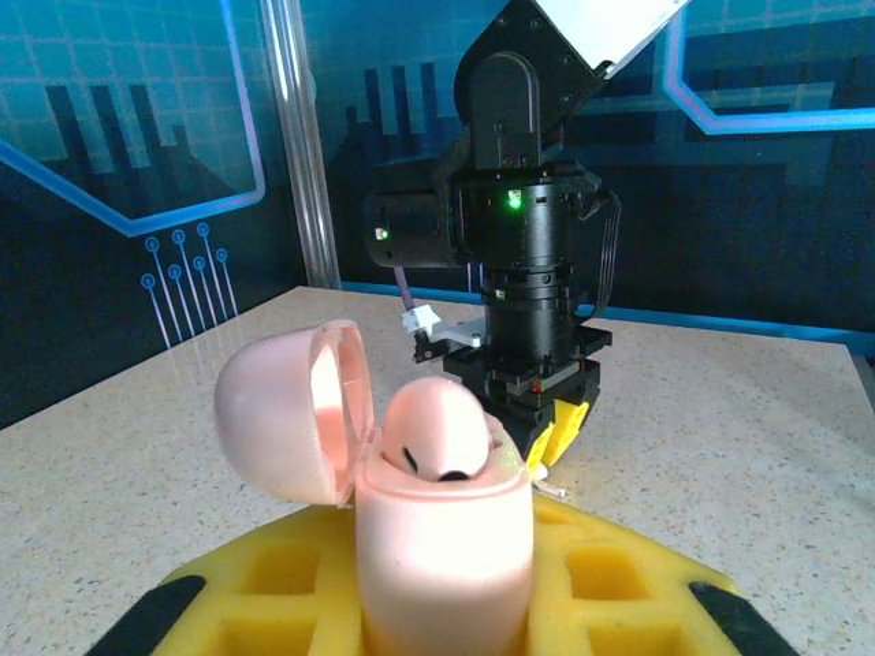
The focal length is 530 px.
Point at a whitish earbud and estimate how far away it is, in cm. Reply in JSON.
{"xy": [435, 431], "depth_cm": 5.9}
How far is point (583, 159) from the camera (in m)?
0.630
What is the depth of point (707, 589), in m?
0.059
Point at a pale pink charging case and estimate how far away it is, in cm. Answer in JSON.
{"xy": [445, 550], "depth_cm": 5.1}
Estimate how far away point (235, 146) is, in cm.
70.8
